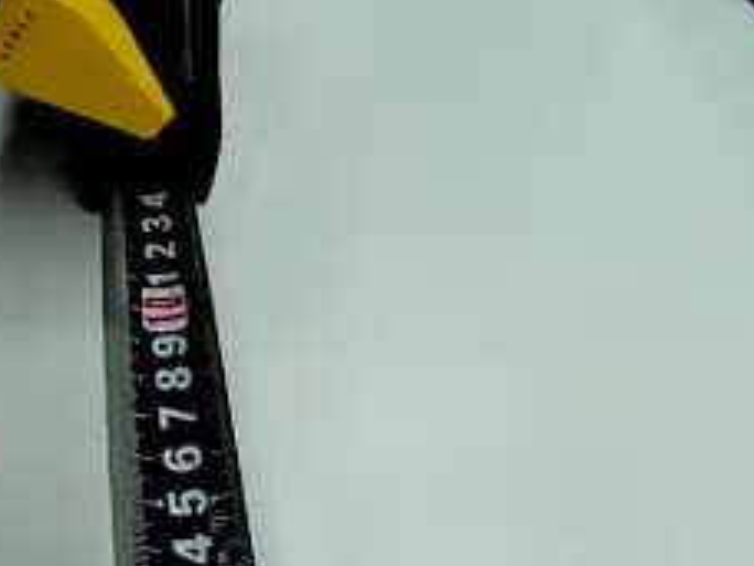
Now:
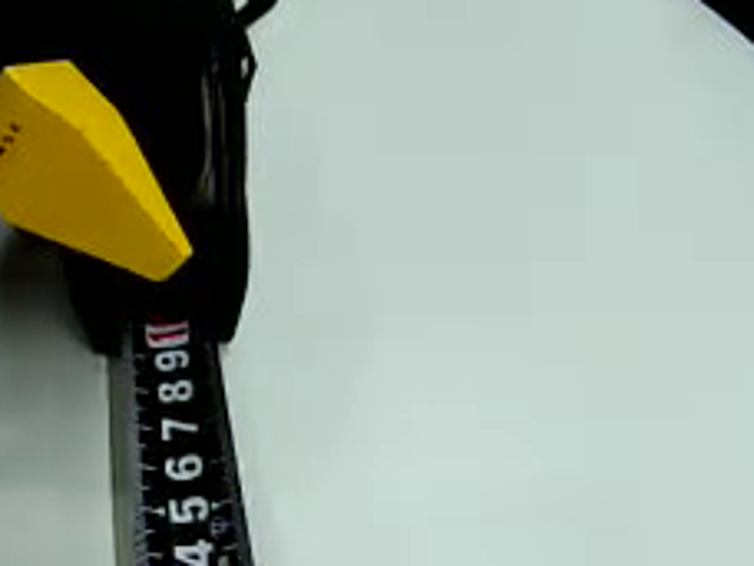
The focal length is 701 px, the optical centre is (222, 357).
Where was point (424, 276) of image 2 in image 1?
[391, 163]
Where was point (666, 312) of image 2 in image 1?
[621, 202]
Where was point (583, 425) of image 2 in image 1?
[539, 291]
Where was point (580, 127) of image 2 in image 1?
[544, 43]
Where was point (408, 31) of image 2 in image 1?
out of view
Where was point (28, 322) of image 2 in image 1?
[31, 205]
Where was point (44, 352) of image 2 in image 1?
[46, 228]
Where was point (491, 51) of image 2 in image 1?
out of view
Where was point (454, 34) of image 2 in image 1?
out of view
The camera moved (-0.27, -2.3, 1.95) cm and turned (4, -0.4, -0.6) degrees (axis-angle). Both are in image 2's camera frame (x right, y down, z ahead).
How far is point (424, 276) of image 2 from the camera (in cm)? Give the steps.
In image 1: (391, 163)
Lens distortion: too large to triangulate
Depth by eye ≈ 19.8 cm
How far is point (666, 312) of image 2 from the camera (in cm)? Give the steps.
In image 1: (621, 202)
Lens distortion: too large to triangulate
Depth by eye ≈ 19.2 cm
